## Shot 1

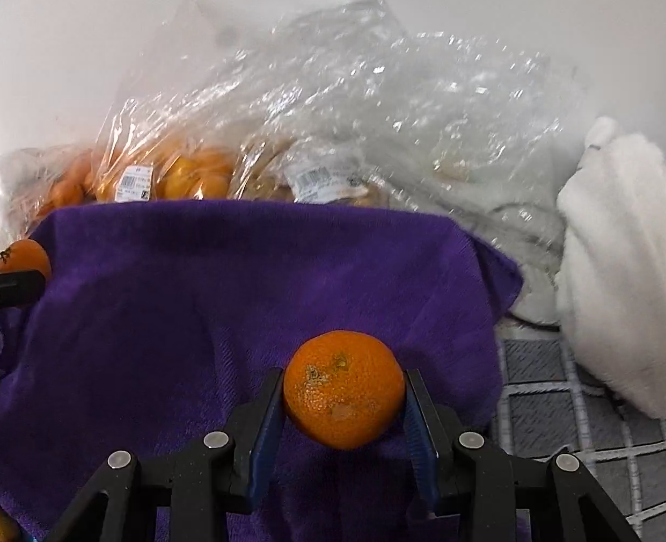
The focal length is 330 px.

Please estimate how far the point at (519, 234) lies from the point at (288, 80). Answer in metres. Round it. 0.23 metres
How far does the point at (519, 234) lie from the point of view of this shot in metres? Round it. 0.22 metres
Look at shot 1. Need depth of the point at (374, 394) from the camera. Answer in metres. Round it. 0.10 metres
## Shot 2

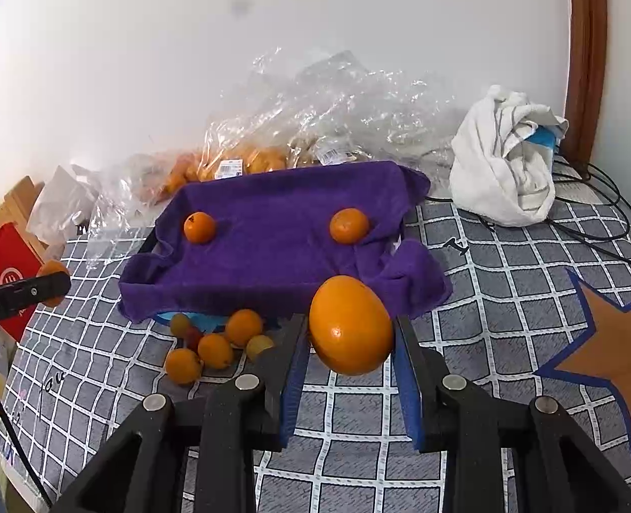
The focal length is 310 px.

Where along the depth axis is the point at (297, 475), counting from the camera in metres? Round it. 0.18 metres
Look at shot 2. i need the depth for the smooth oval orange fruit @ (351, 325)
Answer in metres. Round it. 0.10 metres
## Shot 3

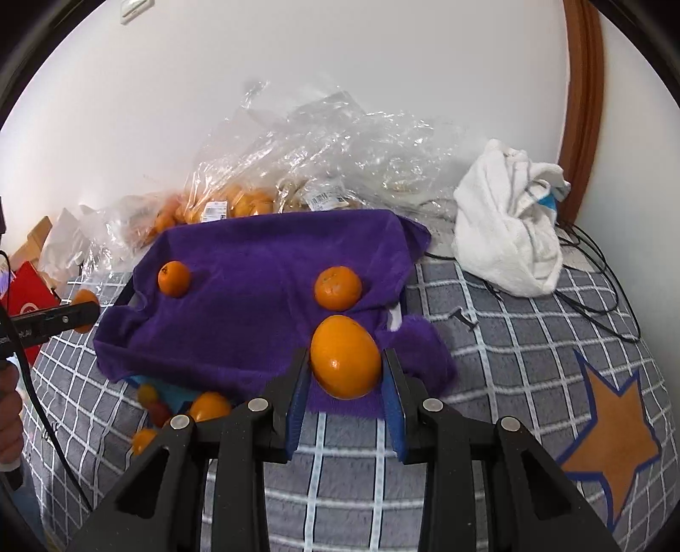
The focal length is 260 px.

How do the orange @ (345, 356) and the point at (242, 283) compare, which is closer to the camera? the orange @ (345, 356)
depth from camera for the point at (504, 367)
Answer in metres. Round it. 0.18 metres
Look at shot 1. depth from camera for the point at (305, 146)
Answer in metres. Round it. 0.23 metres
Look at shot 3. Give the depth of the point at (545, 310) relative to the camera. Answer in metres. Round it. 0.22 metres
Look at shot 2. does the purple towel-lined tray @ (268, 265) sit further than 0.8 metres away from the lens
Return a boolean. false
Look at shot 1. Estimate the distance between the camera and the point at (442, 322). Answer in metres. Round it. 0.14 metres
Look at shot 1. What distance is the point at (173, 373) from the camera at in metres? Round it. 0.15 metres
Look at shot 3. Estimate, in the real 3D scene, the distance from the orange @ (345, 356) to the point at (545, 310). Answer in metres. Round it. 0.24 metres
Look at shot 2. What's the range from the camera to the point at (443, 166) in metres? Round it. 0.41 metres
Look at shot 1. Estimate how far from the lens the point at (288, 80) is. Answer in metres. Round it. 0.25 metres
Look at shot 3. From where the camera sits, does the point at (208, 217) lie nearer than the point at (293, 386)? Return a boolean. false
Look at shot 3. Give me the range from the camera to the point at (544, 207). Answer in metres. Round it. 0.26 metres
